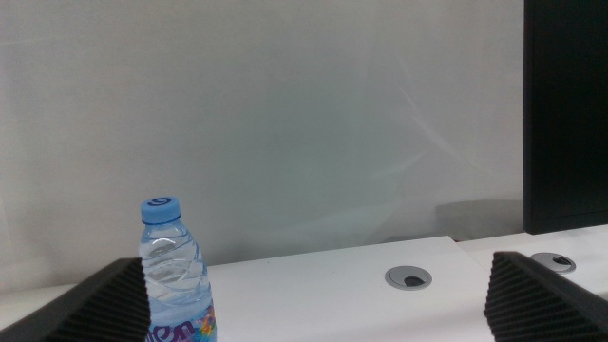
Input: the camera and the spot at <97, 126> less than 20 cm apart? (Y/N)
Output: N
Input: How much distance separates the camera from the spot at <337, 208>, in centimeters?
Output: 64.6
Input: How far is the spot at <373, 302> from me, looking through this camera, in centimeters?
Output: 48.8
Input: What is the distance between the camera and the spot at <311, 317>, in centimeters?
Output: 46.3
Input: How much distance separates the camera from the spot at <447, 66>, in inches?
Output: 24.4
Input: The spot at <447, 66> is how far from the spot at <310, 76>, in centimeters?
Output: 20.3
